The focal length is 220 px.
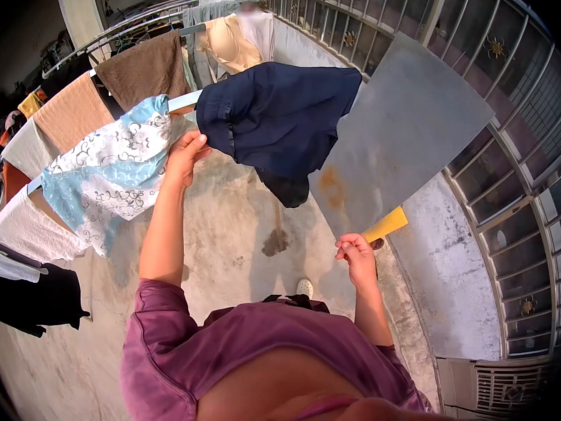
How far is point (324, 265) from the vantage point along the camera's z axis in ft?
4.716

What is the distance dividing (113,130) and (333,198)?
1339mm

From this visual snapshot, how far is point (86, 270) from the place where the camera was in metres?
1.210

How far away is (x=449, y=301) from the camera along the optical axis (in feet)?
2.911

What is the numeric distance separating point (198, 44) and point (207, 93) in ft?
1.659

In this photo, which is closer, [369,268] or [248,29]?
[369,268]

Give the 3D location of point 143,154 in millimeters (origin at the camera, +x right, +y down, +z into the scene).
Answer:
(-227, -94, 298)

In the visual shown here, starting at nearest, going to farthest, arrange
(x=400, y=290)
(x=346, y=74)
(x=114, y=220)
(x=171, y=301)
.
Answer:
(x=171, y=301) < (x=346, y=74) < (x=114, y=220) < (x=400, y=290)

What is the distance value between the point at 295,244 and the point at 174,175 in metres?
1.153

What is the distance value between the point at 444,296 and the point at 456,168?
2.403ft

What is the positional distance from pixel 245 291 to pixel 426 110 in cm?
142.8

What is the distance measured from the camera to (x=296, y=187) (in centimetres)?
63.9

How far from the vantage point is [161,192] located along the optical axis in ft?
1.163

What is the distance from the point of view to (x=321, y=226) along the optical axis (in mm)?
1522

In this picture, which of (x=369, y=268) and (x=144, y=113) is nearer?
(x=144, y=113)

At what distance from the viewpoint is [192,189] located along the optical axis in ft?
5.084

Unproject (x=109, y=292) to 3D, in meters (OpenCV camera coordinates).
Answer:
(-1.305, 0.630, 1.164)

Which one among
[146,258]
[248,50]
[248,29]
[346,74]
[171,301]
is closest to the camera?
[171,301]

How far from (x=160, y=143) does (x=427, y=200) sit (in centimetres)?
119.1

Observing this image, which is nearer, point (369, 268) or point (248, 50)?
point (369, 268)

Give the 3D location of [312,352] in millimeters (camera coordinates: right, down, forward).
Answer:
(40, 170, 215)

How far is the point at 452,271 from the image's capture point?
2.827 ft

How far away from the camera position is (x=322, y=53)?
48.56 inches
